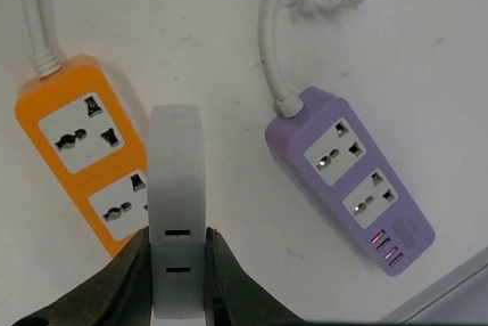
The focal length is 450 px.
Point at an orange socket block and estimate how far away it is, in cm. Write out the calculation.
Pixel: (69, 112)
Edge pixels: (57, 176), (135, 131)
Size in the image = sqrt((135 - 57)^2 + (176 - 131)^2) = 90 px
Actual size ≈ 4.8 cm
Distance = focal length * actual size / size in the image = 450 * 4.8 / 90 = 24.0 cm
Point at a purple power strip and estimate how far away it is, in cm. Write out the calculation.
Pixel: (328, 149)
Edge pixels: (327, 205), (382, 154)
Size in the image = sqrt((382 - 327)^2 + (205 - 154)^2) = 75 px
Actual size ≈ 4.9 cm
Distance = focal length * actual size / size in the image = 450 * 4.9 / 75 = 29.4 cm
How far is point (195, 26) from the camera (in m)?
0.258
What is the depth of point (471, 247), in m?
0.404
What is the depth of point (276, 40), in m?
0.275
